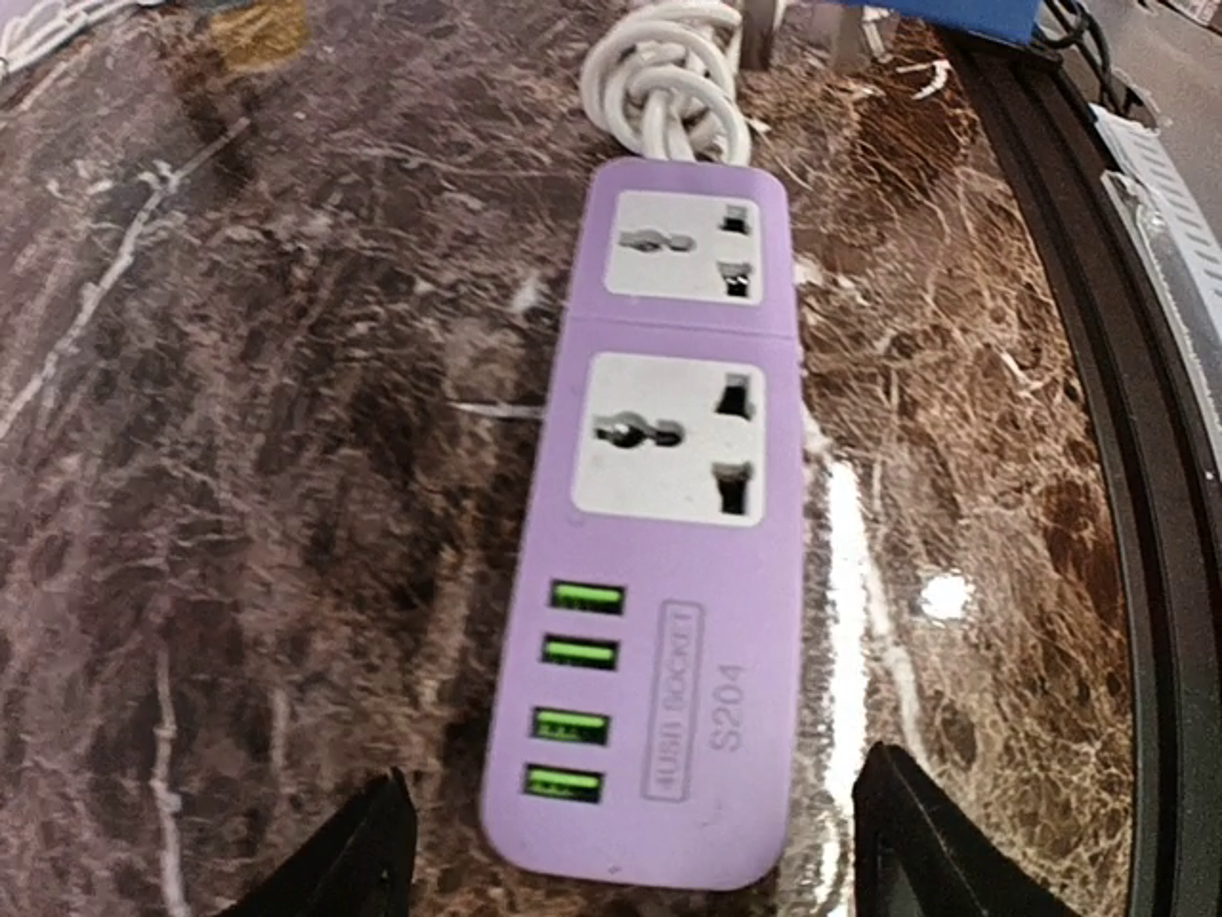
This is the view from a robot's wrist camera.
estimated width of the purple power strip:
0.047 metres
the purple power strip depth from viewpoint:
0.091 metres
